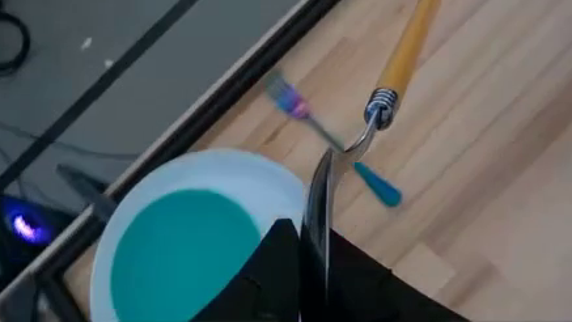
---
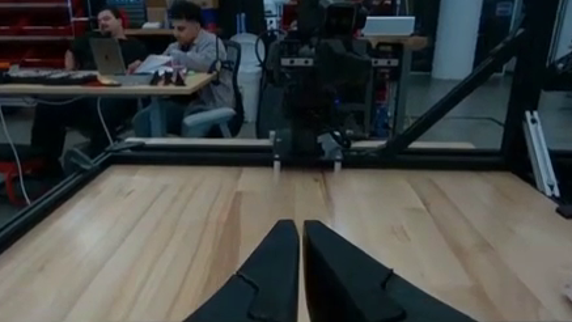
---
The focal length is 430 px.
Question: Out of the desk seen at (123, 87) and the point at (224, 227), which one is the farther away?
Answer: desk seen at (123, 87)

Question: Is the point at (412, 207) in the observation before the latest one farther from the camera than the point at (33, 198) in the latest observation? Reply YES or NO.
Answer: NO

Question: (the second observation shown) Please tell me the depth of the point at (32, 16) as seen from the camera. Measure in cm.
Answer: 426.5

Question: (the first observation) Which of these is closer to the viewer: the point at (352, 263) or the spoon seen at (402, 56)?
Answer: point at (352, 263)

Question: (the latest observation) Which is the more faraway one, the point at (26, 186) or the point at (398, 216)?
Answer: point at (26, 186)

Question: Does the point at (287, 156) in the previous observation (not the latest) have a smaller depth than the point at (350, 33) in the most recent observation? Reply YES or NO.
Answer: YES

